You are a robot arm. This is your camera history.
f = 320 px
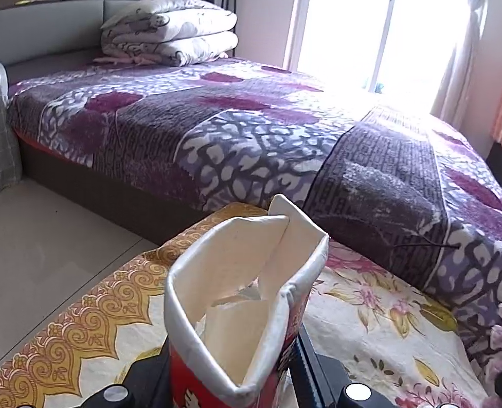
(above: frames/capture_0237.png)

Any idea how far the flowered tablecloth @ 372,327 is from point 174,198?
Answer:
48.4 cm.
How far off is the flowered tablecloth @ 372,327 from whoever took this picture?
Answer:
37.1 cm.
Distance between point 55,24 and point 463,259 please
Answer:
186.1 cm.
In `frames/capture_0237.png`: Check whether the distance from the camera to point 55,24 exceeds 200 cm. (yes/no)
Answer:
No.
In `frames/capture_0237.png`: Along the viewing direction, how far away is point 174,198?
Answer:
68.4 cm.
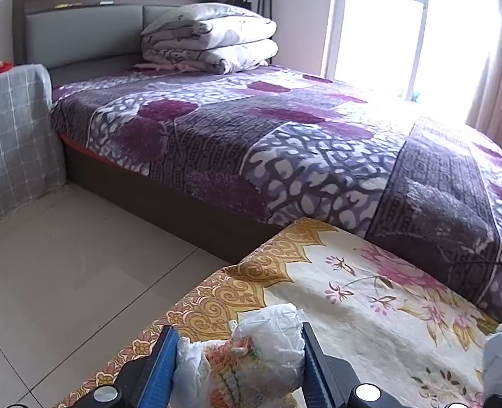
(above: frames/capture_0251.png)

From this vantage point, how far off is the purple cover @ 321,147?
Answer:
67.8 cm.
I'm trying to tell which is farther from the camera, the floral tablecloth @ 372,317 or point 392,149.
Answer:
Point 392,149.
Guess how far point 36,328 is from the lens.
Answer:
57.7 cm.
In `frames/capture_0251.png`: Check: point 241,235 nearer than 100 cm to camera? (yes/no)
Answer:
Yes.
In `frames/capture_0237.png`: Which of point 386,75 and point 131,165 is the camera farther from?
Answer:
Point 386,75.
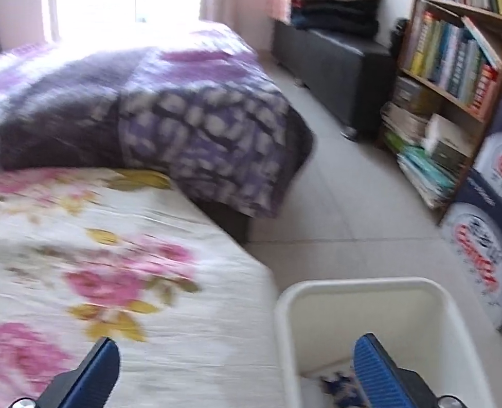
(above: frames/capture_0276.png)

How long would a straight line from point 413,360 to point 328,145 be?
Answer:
95.1 cm.
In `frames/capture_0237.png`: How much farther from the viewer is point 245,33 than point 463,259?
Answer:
201.1 cm.
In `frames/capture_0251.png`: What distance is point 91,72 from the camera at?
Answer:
140.3 cm.
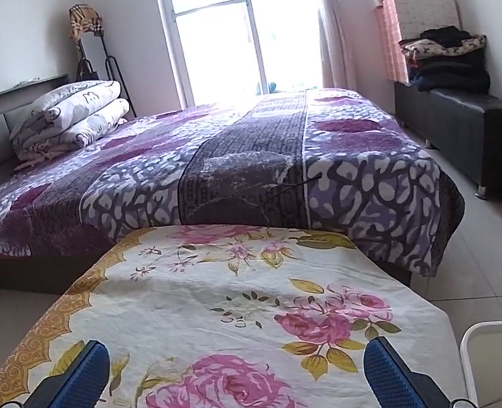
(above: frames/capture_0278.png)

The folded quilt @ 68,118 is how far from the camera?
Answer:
149.7 cm.
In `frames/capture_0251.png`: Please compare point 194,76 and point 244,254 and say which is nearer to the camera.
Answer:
Point 244,254.
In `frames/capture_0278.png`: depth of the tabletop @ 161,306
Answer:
41.9 cm.
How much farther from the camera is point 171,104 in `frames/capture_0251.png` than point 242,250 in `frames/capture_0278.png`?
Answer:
37.0 cm.
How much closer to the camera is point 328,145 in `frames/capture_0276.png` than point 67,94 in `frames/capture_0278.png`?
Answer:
35.6 cm.
